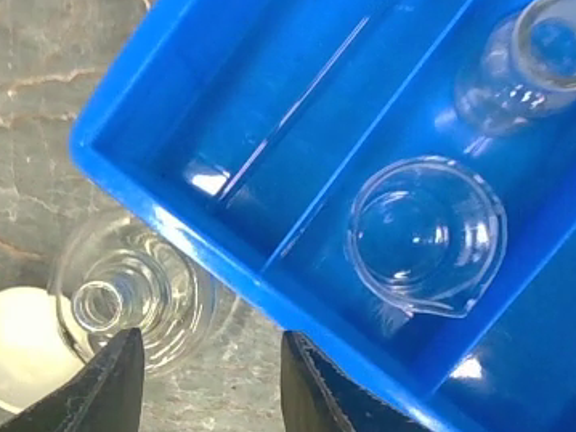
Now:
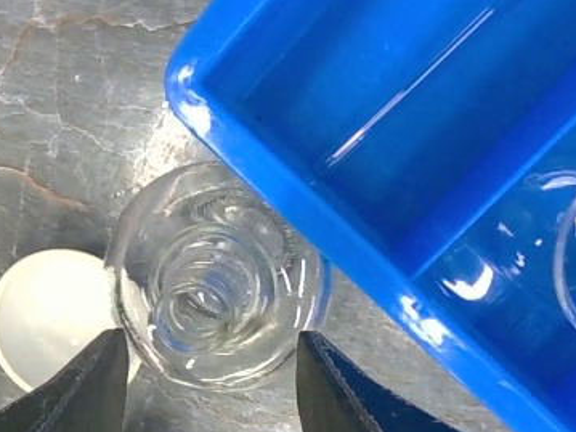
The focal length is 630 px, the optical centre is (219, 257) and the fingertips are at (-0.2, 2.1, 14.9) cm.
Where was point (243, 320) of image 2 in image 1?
[145, 317]
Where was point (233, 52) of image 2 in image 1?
[114, 124]
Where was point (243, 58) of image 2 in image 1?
[128, 129]
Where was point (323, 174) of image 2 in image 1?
[214, 211]
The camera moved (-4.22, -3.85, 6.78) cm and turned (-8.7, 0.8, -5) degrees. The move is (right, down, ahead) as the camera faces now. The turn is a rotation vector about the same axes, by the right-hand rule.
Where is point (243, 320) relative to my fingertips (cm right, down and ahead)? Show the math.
Match in image 1: (145, 317)
Lens distortion: small
Corrected for the turn = (145, 317) rotated by (8.7, -0.8, 5) degrees = (135, 214)
Disparity in x = 135 - 243 = -108 px
Pixels from centre = 135 - 219 = -84 px
Depth = (focal length · move right - pixels from centre · move ahead) / disparity = (630 · (-4.22) - (-84) · 6.78) / (-108) = (-2658.6 - (-569.52)) / (-108) = -2089.08 / (-108) = 19.3 cm
Right of the camera = (x - centre x) · depth / focal length = (243 - 219) · 19.3 / 630 = 0.7 cm
Down from the camera = (y - centre y) · depth / focal length = (320 - 257) · 19.3 / 630 = 1.9 cm
Offset = (right, down, depth) - fingertips = (0.7, 1.9, 19.3) - (-0.2, 2.1, 14.9) = (0.9, -0.2, 4.4) cm
Between the fingers? no
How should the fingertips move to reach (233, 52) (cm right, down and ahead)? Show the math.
Match in image 1: (114, 124)
Lens distortion: small
Corrected for the turn = (114, 124) rotated by (8.7, -0.8, 5) degrees = (117, 10)
Disparity in x = 117 - 233 = -116 px
Pixels from centre = 117 - 219 = -102 px
Depth = (focal length · move right - pixels from centre · move ahead) / disparity = (630 · (-4.22) - (-102) · 6.78) / (-116) = (-2658.6 - (-691.56)) / (-116) = -1967.04 / (-116) = 17.0 cm
Right of the camera = (x - centre x) · depth / focal length = (233 - 219) · 17.0 / 630 = 0.4 cm
Down from the camera = (y - centre y) · depth / focal length = (52 - 257) · 17.0 / 630 = -5.5 cm
Offset = (right, down, depth) - fingertips = (0.4, -5.5, 17.0) - (-0.2, 2.1, 14.9) = (0.6, -7.6, 2.1) cm
Between the fingers? no
